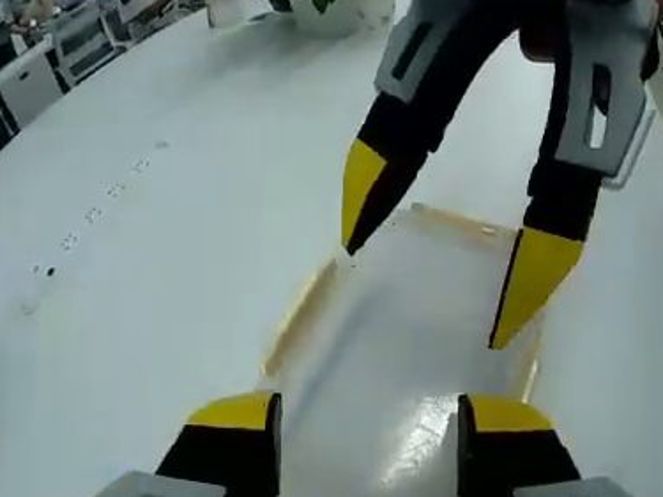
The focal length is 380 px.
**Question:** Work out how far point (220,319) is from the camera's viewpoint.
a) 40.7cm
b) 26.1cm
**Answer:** b

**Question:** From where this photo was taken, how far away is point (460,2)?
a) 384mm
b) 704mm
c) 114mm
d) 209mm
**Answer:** c

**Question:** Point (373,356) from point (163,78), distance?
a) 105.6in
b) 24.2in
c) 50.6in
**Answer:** b

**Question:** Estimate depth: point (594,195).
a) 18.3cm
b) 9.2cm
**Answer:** b

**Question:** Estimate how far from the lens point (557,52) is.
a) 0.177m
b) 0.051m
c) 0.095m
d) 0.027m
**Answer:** c

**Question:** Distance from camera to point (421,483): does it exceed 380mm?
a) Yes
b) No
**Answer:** b

